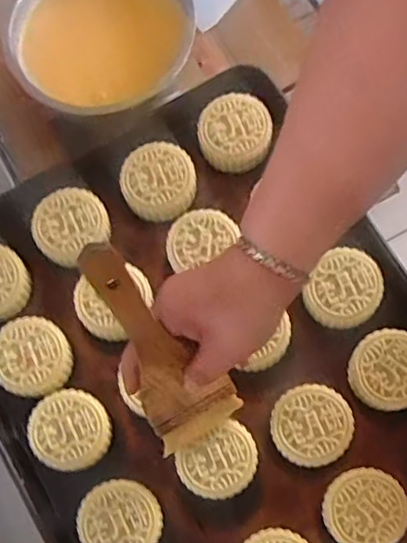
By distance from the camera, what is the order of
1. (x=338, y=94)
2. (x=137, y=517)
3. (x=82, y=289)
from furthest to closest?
(x=82, y=289) > (x=137, y=517) > (x=338, y=94)

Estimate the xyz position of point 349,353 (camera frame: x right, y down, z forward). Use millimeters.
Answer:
(138, 79, 532)

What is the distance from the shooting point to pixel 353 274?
53.6cm

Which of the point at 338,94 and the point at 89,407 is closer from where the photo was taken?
the point at 338,94

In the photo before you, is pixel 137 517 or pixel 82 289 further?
pixel 82 289

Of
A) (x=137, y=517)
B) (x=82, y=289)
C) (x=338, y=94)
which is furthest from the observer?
(x=82, y=289)

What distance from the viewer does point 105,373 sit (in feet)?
1.79

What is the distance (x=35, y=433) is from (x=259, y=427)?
20.6 cm

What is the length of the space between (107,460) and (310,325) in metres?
0.23

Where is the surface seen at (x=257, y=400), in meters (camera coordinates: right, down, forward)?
(0.051, 0.122, 0.525)

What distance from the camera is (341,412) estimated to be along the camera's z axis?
1.611ft

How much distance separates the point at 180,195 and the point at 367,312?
0.21 m

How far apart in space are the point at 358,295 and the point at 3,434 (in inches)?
13.74

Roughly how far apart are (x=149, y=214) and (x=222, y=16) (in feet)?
1.39

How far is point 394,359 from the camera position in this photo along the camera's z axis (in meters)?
0.50

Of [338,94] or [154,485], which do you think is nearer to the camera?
[338,94]

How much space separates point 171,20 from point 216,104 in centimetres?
24.6

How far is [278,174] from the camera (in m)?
0.38

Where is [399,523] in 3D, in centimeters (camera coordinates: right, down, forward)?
(16.9, 21.4, 45.0)

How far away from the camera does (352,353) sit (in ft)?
1.72

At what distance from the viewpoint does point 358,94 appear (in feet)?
1.17

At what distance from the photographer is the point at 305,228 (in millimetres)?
374

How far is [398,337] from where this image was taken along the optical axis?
20.20 inches
